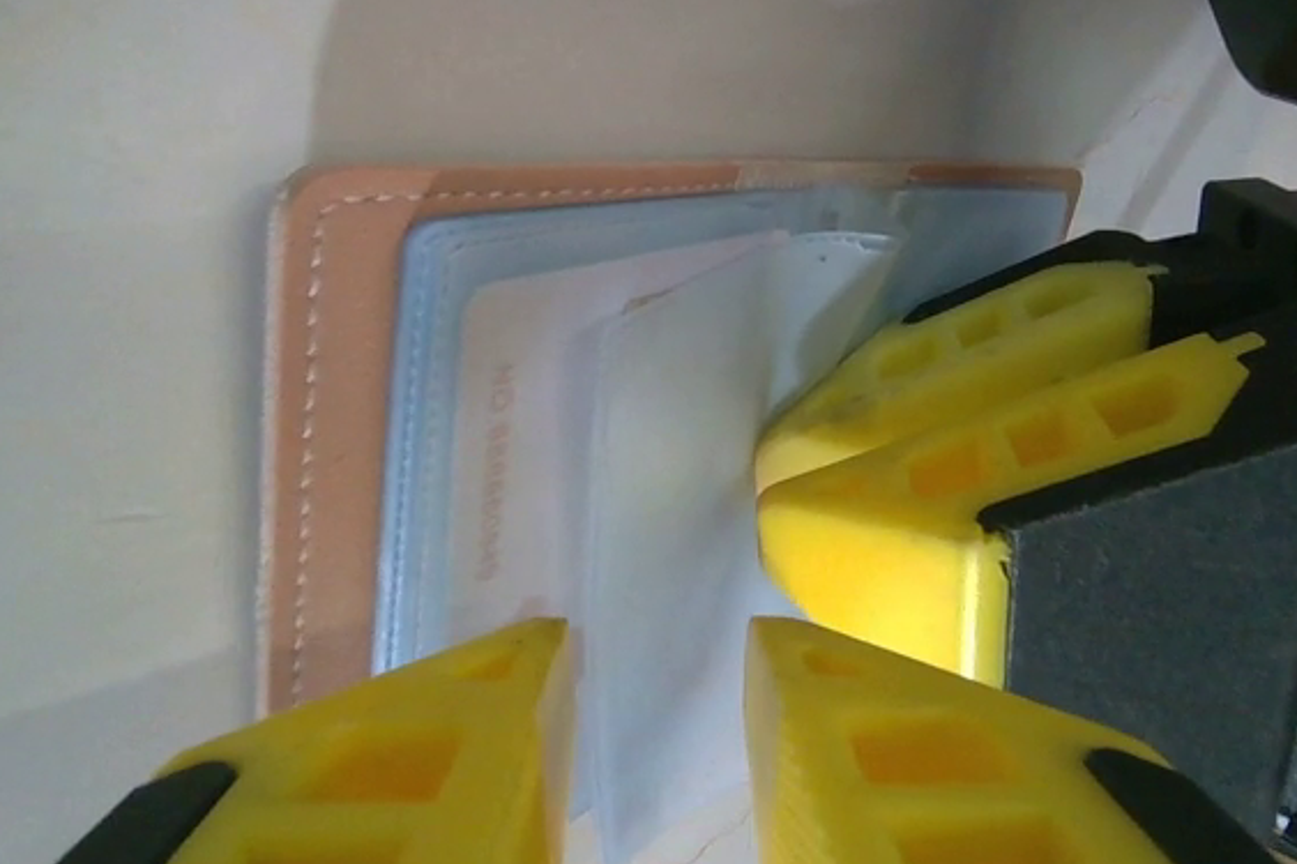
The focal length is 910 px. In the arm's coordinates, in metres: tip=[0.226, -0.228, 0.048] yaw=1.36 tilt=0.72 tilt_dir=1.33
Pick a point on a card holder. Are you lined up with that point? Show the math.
Card holder: pixel (335, 395)
Going straight down, the gripper lands at: (509, 533)
Offset right in the image: about -0.017 m
Offset up in the image: about 0.027 m
Image right, in the arm's axes = (cos(yaw), sin(yaw)) = (cos(1.36), sin(1.36)) = (0.209, 0.978)
Image up, in the arm's axes = (-sin(yaw), cos(yaw)) = (-0.978, 0.209)
Move = offset right * image right + offset up * image up = -0.017 * (0.209, 0.978) + 0.027 * (-0.978, 0.209) = (-0.030, -0.011) m
Target = tip + move = (0.226, -0.228) + (-0.030, -0.011) = (0.196, -0.239) m
Length of the move = sqrt((-0.030)^2 + (-0.011)^2) = 0.032 m
Lined up (within 0.02 m)? 0.032 >= 0.02, so no
